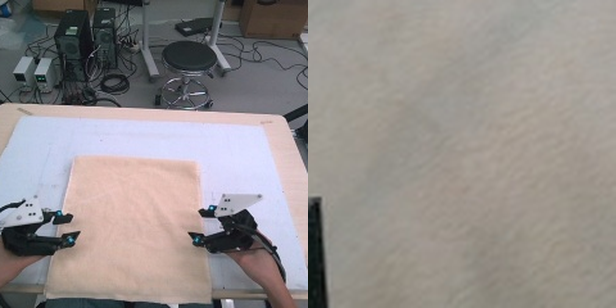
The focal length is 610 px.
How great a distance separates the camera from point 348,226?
16.6cm

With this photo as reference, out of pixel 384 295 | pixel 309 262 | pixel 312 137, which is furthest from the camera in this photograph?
pixel 312 137

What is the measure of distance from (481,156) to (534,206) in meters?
0.023

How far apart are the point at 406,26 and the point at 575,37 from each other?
59mm

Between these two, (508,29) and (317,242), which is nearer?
(317,242)

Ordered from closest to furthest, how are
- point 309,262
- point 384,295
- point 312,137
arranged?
point 309,262
point 384,295
point 312,137

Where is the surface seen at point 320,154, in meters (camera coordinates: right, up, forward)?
(-0.043, 0.000, 0.182)

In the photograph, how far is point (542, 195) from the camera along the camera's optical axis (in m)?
0.173

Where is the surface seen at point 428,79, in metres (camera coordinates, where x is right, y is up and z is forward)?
(-0.011, 0.024, 0.201)

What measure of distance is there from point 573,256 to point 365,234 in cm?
5.7

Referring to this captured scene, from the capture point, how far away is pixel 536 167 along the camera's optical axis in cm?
17.9

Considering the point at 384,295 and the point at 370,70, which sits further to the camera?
the point at 370,70

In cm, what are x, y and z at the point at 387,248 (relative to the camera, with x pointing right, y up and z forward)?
(-2.0, -2.6, 16.2)

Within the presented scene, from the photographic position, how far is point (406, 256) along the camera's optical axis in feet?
0.525

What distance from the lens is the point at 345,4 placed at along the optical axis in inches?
8.87

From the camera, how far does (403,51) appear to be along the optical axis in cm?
21.0

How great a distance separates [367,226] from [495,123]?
0.052 metres

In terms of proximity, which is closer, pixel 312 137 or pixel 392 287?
pixel 392 287

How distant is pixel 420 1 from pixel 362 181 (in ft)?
0.268

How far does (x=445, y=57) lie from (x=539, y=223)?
71 millimetres

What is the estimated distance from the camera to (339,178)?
0.176m

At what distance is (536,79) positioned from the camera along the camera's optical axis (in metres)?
0.201

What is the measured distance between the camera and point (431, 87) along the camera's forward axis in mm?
199
